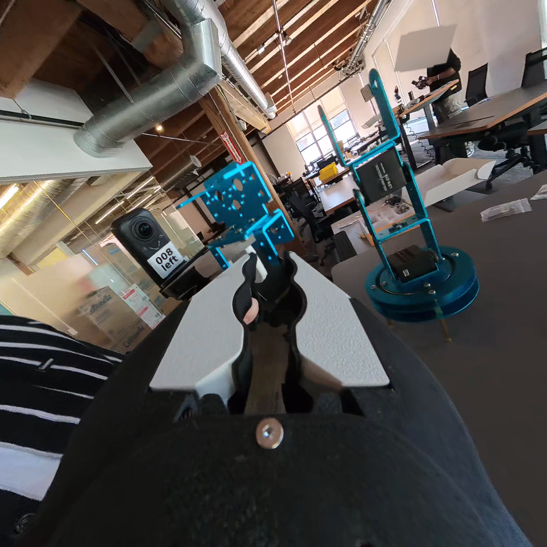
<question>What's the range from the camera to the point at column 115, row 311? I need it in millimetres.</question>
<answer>~2457 mm</answer>
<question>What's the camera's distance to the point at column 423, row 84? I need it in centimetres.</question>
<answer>~326.8 cm</answer>
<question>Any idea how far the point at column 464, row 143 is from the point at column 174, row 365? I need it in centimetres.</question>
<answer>~401.2 cm</answer>
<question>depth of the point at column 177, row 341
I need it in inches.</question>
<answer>~3.0 in</answer>
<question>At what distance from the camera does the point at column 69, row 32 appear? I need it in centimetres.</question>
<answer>~223.4 cm</answer>
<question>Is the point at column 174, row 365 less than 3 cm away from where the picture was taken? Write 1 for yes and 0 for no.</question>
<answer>0</answer>
